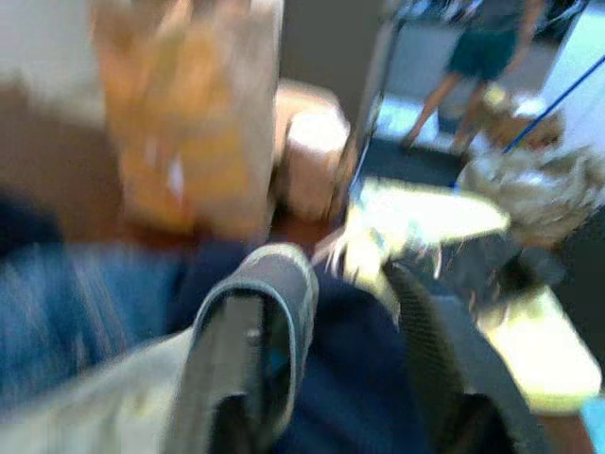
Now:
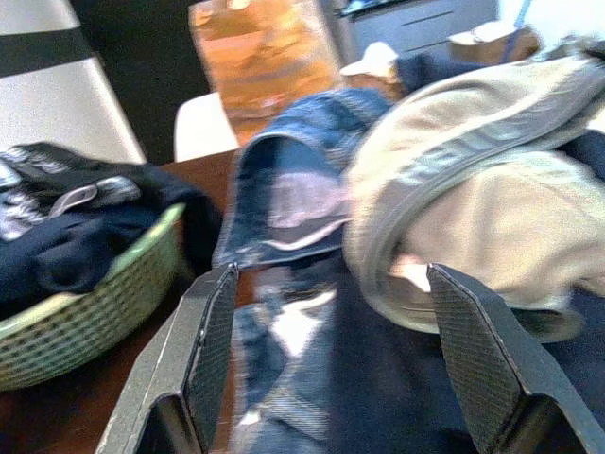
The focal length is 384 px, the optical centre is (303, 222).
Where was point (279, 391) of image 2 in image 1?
out of view
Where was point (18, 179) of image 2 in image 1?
out of view
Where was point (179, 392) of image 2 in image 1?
on the gripper
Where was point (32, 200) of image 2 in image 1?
out of view
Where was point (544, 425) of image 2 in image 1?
on the gripper
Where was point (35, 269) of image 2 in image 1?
out of view
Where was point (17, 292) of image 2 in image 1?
out of view
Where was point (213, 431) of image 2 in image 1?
on the gripper
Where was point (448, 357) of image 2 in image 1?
on the gripper
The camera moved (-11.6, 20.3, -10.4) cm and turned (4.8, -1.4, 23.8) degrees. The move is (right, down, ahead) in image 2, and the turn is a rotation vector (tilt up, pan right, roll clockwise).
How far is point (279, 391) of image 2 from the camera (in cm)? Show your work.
In image 1: out of view, so can't triangulate
Depth ≈ 20.4 cm
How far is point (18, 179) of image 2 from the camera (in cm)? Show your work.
In image 1: out of view, so can't triangulate
Depth ≈ 30.2 cm
